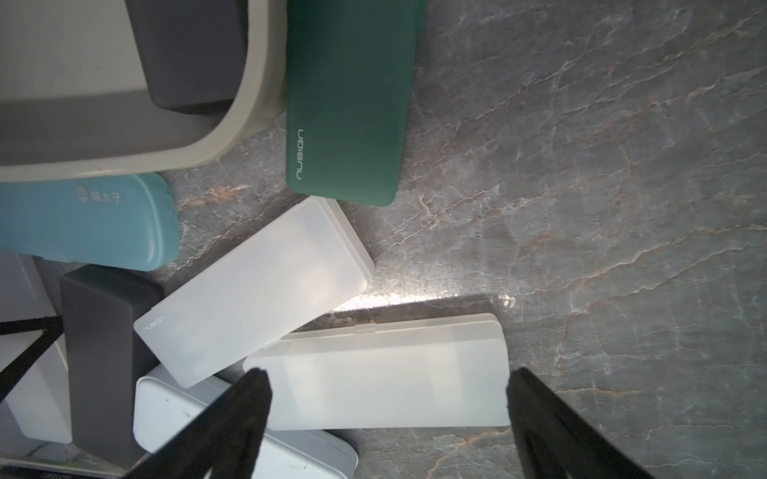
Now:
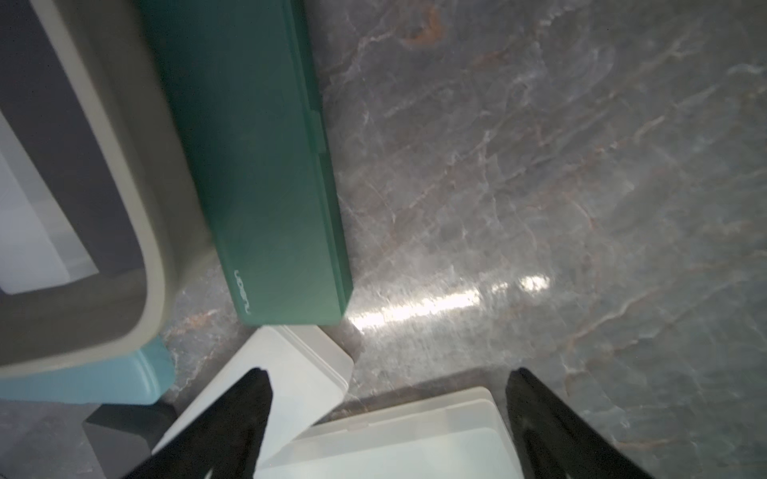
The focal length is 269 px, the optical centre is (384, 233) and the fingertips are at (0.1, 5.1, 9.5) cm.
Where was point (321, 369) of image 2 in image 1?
[353, 256]
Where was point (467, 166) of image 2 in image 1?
[540, 90]
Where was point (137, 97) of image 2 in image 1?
out of view
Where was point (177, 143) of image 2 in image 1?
out of view
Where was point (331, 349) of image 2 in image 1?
[361, 245]
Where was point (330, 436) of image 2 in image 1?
[334, 337]
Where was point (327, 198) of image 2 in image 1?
[410, 81]
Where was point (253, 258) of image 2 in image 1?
[321, 122]
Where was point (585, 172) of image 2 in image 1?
[638, 120]
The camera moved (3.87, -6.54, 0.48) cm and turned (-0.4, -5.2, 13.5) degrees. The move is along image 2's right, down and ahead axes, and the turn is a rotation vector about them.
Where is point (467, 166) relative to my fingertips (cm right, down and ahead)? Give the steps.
Same point in image 1: (540, 90)
Lens distortion: small
Without the rotation = (540, 90) rotated by (0.4, 5.2, -13.5) degrees = (534, 42)
Disparity in y = 42 - 166 = -124 px
Pixels from centre = 42 - 233 = -191 px
Depth = (focal length · move down - pixels from centre · move ahead) / disparity = (269 · (-6.54) - (-191) · 0.48) / (-124) = (-1759.26 - (-91.68)) / (-124) = -1667.58 / (-124) = 13.4 cm
Right of the camera ≈ 4.1 cm
Down from the camera ≈ -3.2 cm
From the fingertips = (right, down, depth) - fingertips = (4.1, -3.2, 13.4) - (0.1, 5.1, 9.5) = (4.0, -8.3, 3.9) cm
Would the fingertips close on that exact spot? no
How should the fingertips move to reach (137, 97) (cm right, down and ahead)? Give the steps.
Same point in image 1: out of view, so can't triangulate
Estimated depth ≈ 12.3 cm
Right of the camera ≈ -11.4 cm
Down from the camera ≈ -5.8 cm
From the fingertips = (right, down, depth) - fingertips = (-11.4, -5.8, 12.3) - (0.1, 5.1, 9.5) = (-11.5, -10.9, 2.8) cm
Would the fingertips close on that exact spot? no
